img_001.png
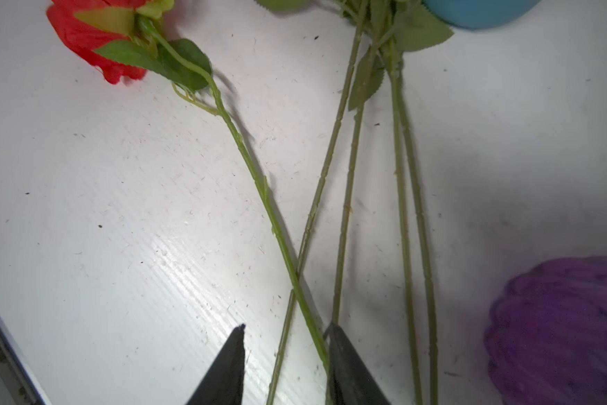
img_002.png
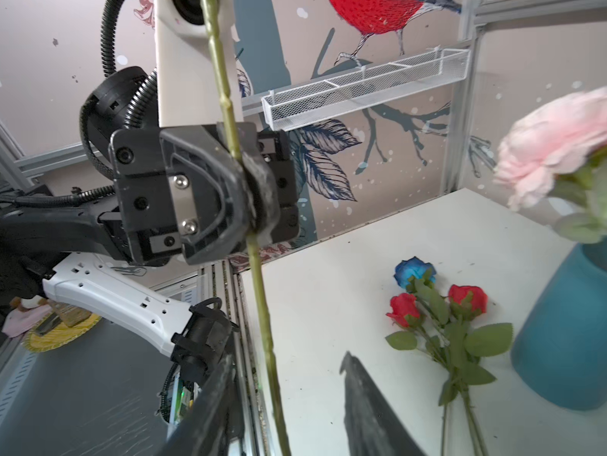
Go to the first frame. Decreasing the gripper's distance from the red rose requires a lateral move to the left.
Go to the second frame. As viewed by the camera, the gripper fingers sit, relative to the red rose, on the left.
